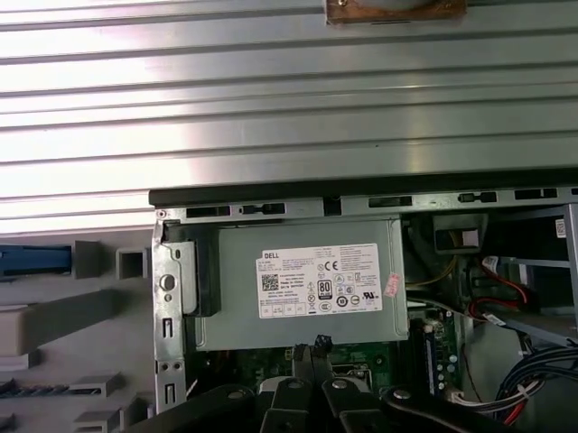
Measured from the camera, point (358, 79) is 39.6 centimetres away.
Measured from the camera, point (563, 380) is 36.9 centimetres away.
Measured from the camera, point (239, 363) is 35.8 centimetres away.
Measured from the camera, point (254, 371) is 35.6 centimetres away.
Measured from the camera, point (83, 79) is 39.7 centimetres away.
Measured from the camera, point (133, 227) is 38.6 centimetres away.
